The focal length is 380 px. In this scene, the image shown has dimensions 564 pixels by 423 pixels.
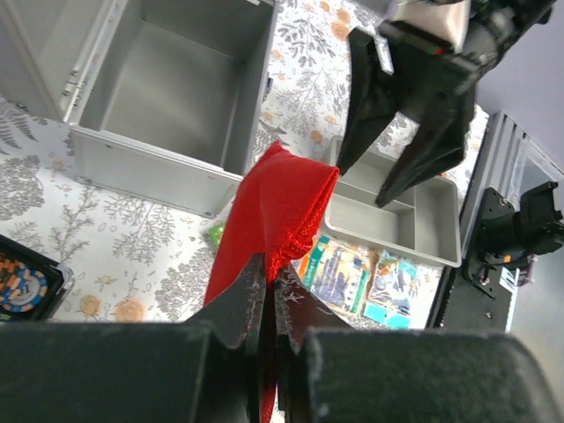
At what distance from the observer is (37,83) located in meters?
0.26

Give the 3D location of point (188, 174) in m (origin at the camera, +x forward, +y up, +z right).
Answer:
(0.362, 0.035, -0.090)

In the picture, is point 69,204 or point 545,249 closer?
point 69,204

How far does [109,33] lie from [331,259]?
14.15 inches

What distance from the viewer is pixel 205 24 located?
0.50 m

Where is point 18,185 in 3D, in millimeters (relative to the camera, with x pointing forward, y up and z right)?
(382, 27, -272)

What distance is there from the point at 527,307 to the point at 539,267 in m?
0.09

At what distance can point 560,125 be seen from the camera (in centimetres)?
77.3

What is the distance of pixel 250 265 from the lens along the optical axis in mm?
127

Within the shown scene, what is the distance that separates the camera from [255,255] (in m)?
0.14

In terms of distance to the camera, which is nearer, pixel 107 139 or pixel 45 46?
pixel 45 46

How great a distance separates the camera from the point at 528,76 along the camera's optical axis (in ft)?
2.38

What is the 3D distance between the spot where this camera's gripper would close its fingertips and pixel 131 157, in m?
0.24

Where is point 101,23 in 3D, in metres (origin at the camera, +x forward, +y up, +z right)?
(0.344, 0.173, -0.166)

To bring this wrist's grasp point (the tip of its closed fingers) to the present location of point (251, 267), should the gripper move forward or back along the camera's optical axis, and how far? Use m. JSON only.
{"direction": "back", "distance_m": 0.025}

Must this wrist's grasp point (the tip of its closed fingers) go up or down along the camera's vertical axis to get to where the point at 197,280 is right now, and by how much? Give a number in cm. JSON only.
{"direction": "down", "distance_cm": 5.8}

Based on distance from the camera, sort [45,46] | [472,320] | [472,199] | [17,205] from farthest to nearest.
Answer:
[472,199] → [472,320] → [17,205] → [45,46]

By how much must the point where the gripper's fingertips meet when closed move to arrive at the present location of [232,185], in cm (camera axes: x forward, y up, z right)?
(22.2, 4.6, -4.4)

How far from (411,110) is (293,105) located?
0.907 feet

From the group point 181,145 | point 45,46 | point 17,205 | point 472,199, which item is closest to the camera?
point 45,46

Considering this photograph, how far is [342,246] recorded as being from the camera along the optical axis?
0.51 meters

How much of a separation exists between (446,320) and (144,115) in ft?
1.67

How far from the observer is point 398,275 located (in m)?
0.53

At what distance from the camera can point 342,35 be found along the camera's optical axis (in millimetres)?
668

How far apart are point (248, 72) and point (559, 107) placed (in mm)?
634

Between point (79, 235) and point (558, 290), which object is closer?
point (79, 235)

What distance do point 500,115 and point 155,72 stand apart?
0.69 m
